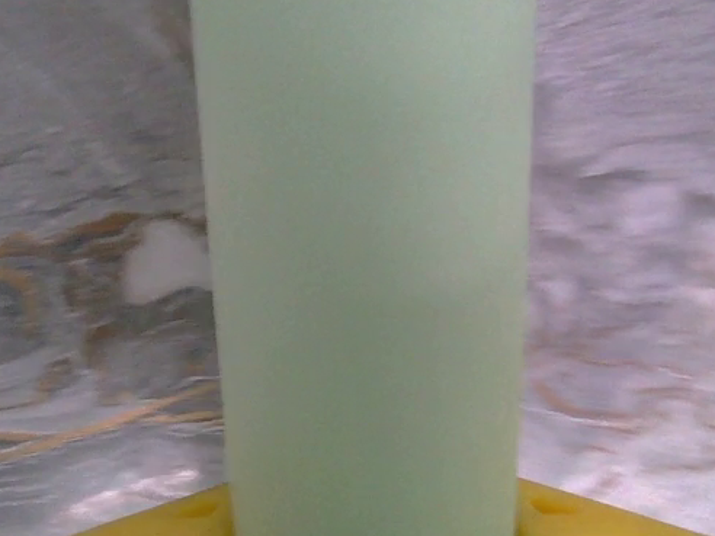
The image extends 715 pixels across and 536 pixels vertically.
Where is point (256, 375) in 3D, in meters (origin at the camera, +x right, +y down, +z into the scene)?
(-0.011, 0.012, 0.063)

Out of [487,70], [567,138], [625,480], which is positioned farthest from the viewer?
[625,480]

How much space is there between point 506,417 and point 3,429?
106 mm

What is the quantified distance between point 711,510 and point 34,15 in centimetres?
25.4

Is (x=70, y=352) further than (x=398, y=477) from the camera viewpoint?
Yes

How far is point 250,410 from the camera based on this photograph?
6.4 centimetres

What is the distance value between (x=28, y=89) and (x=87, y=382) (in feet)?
0.197

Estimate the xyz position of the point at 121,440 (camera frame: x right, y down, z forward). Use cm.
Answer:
(-5.3, 3.9, 12.7)

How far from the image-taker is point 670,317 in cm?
17.7

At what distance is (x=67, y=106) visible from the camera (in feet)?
0.366

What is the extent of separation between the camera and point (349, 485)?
0.061 metres

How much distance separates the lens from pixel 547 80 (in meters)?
0.146

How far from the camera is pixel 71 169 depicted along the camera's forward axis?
0.114m

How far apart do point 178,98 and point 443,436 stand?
0.090 meters

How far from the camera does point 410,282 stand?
0.058 metres

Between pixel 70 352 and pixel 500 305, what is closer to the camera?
pixel 500 305

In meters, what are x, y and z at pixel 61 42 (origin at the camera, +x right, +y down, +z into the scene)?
(-0.056, -0.042, 0.109)

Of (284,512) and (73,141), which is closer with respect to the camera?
(284,512)

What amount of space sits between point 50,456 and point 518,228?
4.43 inches

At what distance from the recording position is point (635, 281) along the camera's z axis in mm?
169

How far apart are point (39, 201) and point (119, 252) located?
18 mm

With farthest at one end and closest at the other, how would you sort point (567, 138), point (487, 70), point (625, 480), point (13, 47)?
1. point (625, 480)
2. point (567, 138)
3. point (13, 47)
4. point (487, 70)

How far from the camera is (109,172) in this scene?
0.116 metres
